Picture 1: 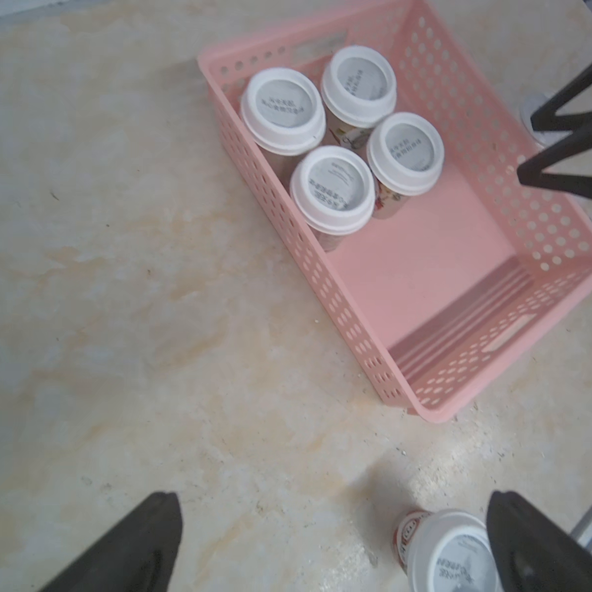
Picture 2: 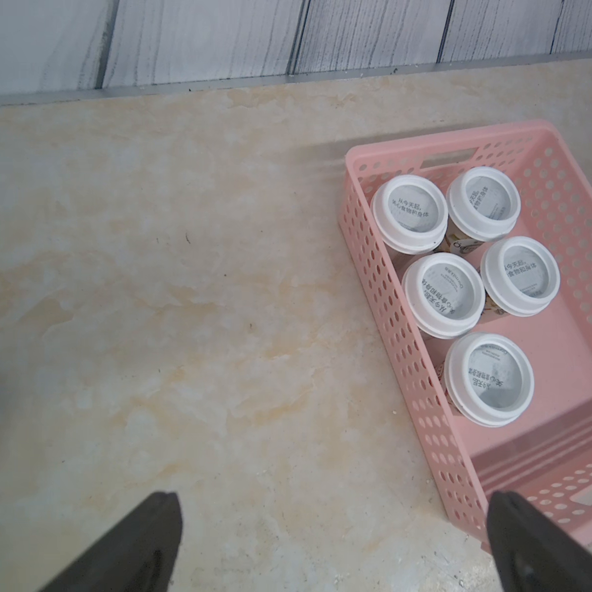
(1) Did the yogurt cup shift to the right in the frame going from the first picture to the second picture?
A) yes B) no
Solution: A
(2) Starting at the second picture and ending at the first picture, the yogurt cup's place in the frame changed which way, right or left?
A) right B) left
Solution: B
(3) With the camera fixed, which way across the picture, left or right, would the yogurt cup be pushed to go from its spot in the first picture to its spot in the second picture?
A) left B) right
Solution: B
